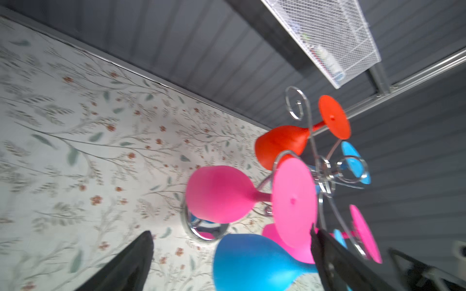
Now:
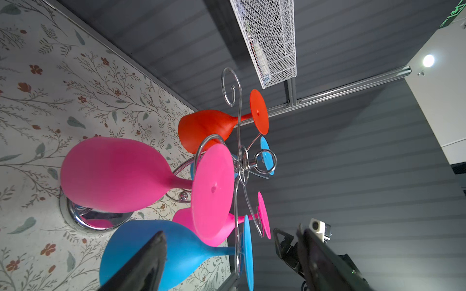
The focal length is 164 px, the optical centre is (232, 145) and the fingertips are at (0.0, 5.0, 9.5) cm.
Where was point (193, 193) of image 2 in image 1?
[274, 206]
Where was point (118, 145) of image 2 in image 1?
[215, 171]
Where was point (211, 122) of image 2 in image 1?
[283, 138]
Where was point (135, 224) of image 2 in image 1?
[232, 237]
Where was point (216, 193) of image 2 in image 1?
[296, 205]
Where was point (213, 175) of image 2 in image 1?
[291, 188]
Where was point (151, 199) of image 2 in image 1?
[242, 212]
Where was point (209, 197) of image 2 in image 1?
[290, 209]
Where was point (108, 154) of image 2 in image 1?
[210, 179]
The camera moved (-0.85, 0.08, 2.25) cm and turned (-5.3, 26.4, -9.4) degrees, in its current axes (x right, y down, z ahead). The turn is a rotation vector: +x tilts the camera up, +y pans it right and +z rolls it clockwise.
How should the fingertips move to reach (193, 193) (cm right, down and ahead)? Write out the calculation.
Same point in image 1: (274, 206)
Lens distortion: small
Corrected for the turn = (274, 206) rotated by (5.3, -26.4, 9.4) degrees = (188, 189)
Shift in x = 188 − 193 = -5 px, too small to triangulate
Depth by eye ≈ 11.5 cm
Right of the camera ≈ -2.7 cm
Down from the camera ≈ 3.2 cm
Offset = (right, down, depth) − fingertips = (-2.7, 3.2, 11.5) − (0.0, 5.0, 9.5) = (-2.7, -1.8, 2.0) cm
Between the fingers? no
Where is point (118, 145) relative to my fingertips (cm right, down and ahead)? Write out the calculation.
Same point in image 1: (215, 171)
Lens distortion: small
Corrected for the turn = (215, 171) rotated by (5.3, -26.4, 9.4) degrees = (125, 148)
Shift in x = 125 − 118 = 7 px, too small to triangulate
Depth by eye ≈ 16.3 cm
Right of the camera = (x − centre x) × depth / focal length = (118 − 232) × 16.3 / 164 = -11.3 cm
Down from the camera = (y − centre y) × depth / focal length = (145 − 145) × 16.3 / 164 = 0.0 cm
Offset = (right, down, depth) − fingertips = (-11.3, 0.0, 16.3) − (0.0, 5.0, 9.5) = (-11.3, -5.0, 6.8) cm
Between the fingers? no
